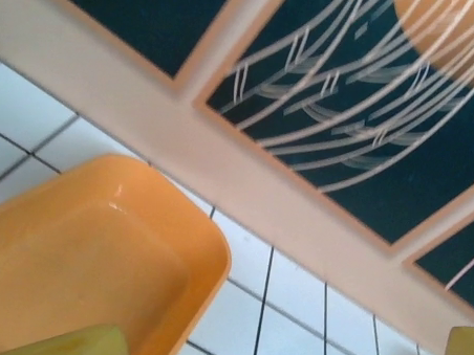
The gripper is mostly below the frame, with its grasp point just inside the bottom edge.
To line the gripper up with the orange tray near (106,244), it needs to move 0.17 m to the left.
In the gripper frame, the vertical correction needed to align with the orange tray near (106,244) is 0.15 m down.
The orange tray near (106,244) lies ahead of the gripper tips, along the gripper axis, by 0.27 m.
